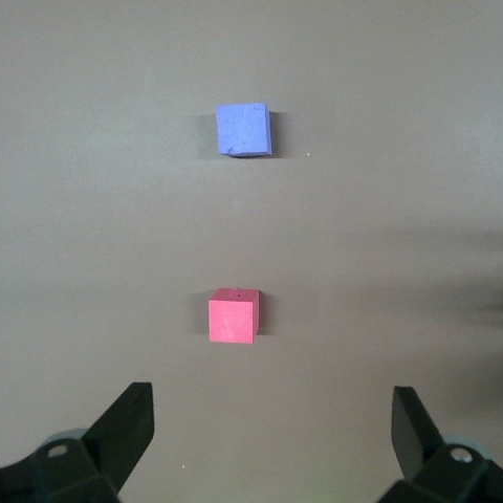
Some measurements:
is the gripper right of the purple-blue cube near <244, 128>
Yes.
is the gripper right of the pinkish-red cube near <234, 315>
Yes.
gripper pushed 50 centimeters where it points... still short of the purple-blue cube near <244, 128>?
No.
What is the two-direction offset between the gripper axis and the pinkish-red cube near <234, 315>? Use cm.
You'd move 7.7 centimeters left and 5.2 centimeters down.
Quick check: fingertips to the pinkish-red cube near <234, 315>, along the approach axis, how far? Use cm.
Something like 37.8 centimeters.
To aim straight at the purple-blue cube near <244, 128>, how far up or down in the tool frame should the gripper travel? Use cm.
A correction of 18.9 centimeters up.
